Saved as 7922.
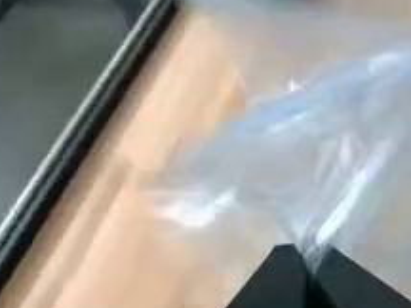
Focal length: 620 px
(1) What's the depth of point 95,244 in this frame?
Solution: I'd estimate 54.1 cm.
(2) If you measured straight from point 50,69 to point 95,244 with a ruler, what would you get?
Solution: The distance is about 172.1 cm.
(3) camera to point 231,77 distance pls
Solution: About 63.3 cm.
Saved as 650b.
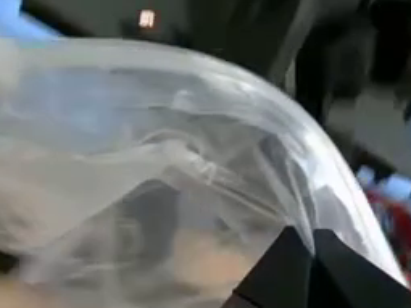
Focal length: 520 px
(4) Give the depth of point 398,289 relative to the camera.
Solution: Estimated at 7.3 cm.
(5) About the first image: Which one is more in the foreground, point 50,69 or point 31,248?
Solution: The nearer one is point 31,248.
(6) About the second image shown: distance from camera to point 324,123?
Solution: I'd say 20.7 cm.
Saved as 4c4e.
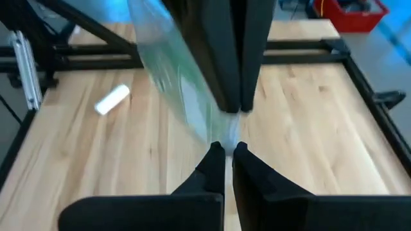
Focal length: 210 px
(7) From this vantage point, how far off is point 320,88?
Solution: Point 320,88 sits about 49.3 cm away.
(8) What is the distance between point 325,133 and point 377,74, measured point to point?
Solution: I'd say 176.4 cm.
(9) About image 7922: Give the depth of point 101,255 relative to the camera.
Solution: Close to 52.9 cm.
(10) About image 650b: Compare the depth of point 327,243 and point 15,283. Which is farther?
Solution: It's point 15,283.
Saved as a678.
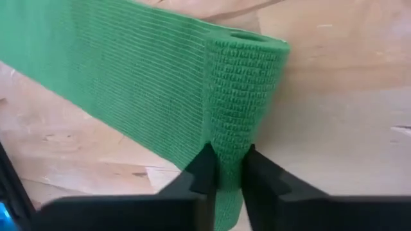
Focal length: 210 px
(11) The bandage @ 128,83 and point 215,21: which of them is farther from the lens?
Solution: The bandage @ 128,83 sits farther back.
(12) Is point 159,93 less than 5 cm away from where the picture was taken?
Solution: No.
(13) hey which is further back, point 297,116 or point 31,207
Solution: point 31,207
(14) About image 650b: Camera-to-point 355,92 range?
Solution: Point 355,92 sits about 21.9 cm away.
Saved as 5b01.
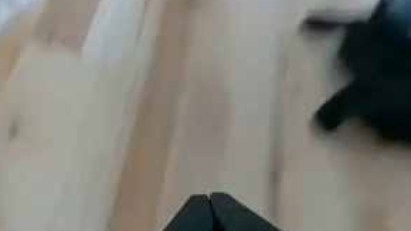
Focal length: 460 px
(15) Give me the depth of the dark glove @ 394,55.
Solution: That's 40.3 cm.
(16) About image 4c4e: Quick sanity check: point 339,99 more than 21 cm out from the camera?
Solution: Yes.
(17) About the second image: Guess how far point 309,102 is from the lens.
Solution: Its depth is about 21.5 cm.
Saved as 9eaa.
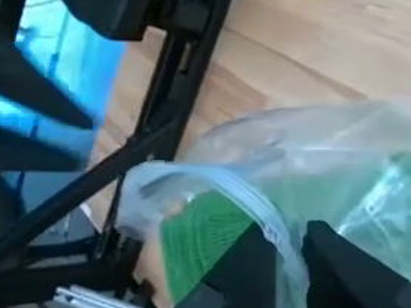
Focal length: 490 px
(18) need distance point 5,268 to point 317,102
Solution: I get 39.2 cm.
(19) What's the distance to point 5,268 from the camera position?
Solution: Around 56.3 cm.
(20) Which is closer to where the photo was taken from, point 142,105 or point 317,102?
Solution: That would be point 317,102.
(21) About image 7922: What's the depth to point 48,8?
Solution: About 241.6 cm.
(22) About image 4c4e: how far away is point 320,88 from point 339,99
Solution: My estimate is 4.8 cm.
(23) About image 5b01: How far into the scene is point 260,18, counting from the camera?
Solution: Depth: 46.6 cm.
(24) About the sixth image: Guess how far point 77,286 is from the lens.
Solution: 62.7 cm from the camera.
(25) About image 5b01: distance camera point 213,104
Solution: 38.2 cm or so.
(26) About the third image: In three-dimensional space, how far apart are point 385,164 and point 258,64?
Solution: Best guess: 46.5 cm.
